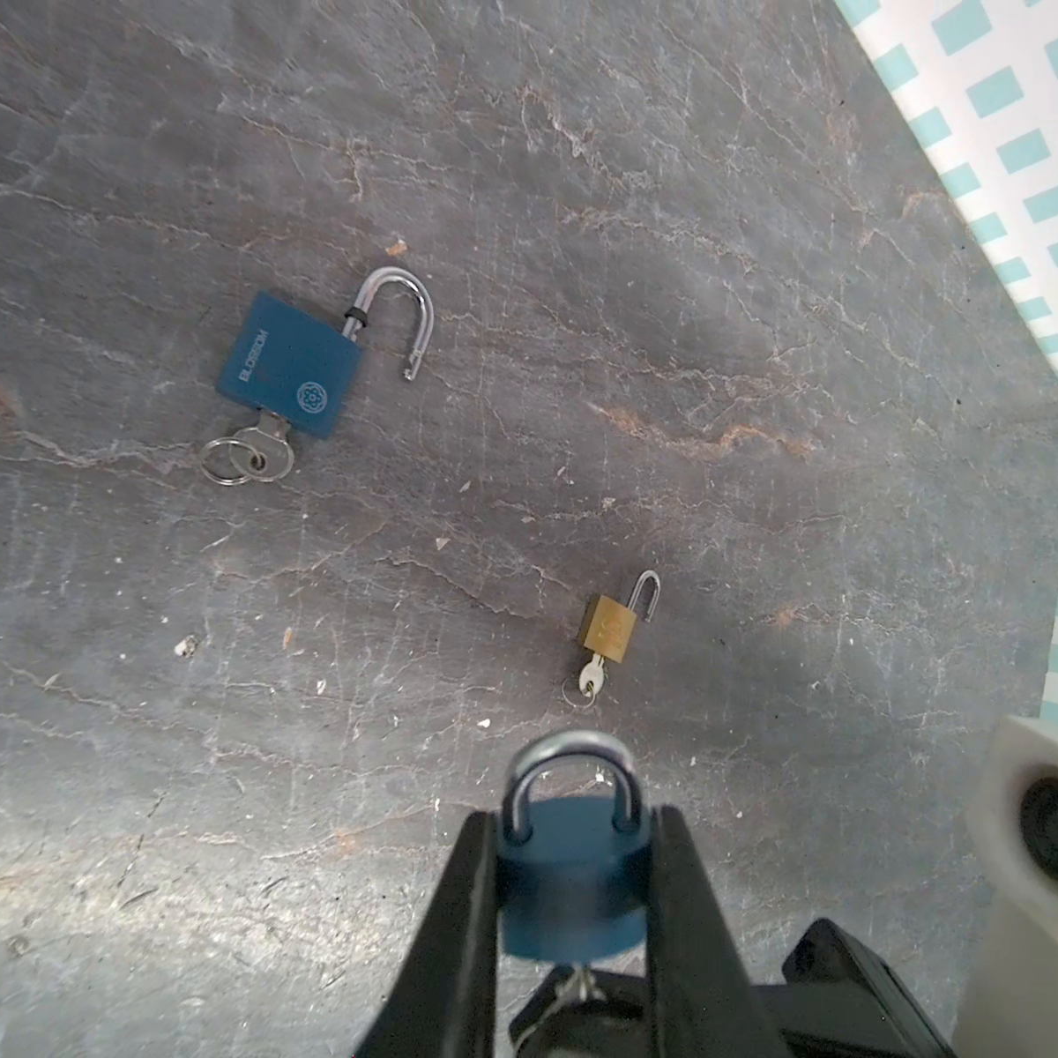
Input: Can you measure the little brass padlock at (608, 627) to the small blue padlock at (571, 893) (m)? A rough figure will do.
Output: about 0.21 m
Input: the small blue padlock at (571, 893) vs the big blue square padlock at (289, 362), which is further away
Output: the big blue square padlock
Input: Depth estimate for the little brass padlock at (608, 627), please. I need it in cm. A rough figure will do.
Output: about 28 cm
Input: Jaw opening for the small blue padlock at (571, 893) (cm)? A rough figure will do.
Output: about 2 cm
